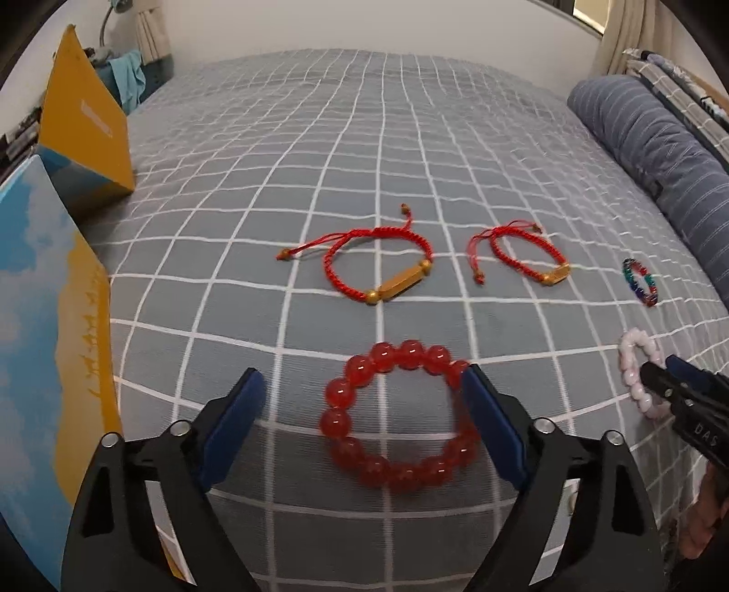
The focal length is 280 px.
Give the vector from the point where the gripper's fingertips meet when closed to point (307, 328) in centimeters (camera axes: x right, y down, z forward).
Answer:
(-2.7, -2.0, 0.9)

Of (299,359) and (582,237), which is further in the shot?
(582,237)

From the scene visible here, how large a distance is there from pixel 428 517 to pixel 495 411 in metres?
0.059

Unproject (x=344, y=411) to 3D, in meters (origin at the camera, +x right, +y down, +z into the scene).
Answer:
(-0.008, 0.049, 0.115)

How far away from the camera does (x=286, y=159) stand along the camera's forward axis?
25.9 centimetres

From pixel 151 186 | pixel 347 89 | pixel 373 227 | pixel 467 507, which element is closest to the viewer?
pixel 467 507

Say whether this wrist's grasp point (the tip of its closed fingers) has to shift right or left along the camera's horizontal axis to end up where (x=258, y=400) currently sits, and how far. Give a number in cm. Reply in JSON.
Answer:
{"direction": "left", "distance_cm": 4.2}

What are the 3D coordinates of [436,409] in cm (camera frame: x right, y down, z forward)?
(3.4, 5.0, 11.8)

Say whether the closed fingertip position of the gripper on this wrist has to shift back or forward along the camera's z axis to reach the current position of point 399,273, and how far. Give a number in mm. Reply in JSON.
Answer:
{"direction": "forward", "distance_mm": 35}

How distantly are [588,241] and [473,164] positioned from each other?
15.6 centimetres

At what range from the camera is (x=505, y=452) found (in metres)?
0.067

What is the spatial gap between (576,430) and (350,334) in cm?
13.7

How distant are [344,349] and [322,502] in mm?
73

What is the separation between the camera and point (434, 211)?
0.211 metres

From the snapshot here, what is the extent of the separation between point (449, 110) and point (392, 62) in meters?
0.396

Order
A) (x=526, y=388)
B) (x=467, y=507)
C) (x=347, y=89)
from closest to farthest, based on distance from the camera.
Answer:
(x=467, y=507) → (x=526, y=388) → (x=347, y=89)

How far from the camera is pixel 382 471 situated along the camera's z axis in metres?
0.099

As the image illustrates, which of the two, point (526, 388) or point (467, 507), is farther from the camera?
point (526, 388)

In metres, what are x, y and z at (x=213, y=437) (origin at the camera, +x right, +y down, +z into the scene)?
(-0.043, 0.040, 0.065)

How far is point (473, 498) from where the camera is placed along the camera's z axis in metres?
0.093

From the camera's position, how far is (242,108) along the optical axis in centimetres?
41.5

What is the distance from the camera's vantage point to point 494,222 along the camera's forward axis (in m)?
0.208

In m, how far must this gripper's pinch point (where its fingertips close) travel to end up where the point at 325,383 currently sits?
0.018

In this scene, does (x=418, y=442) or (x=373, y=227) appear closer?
(x=418, y=442)

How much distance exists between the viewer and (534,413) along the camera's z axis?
0.113 metres

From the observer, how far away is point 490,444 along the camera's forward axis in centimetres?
7.8

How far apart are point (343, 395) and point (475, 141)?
387 millimetres
